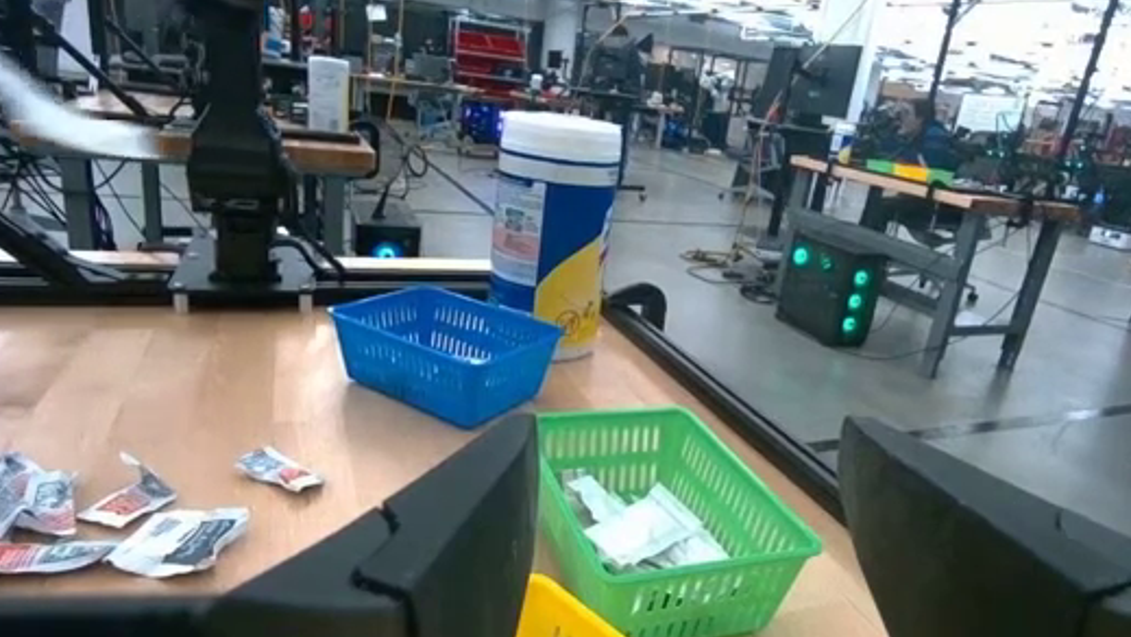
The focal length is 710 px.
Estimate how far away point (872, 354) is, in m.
3.033
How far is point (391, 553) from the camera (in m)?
0.066
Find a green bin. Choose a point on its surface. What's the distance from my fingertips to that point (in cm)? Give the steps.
Where the fingertips would meet: at (683, 461), depth ≈ 10.9 cm
Green bin: at (691, 603), depth ≈ 33.9 cm
Ahead = object depth − fingertip depth = 33.9 − 10.9 = 23.0 cm
Right of the fingertips ≈ 2.6 cm
Down from the fingertips ≈ 10.7 cm
Distance = √(ahead² + right² + down²) = √(23.0² + 2.6² + 10.7²) = 25.5 cm
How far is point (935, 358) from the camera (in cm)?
293.7
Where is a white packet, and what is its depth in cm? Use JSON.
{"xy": [173, 546], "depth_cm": 35.8}
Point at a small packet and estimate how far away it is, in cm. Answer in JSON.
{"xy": [266, 465], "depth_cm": 44.5}
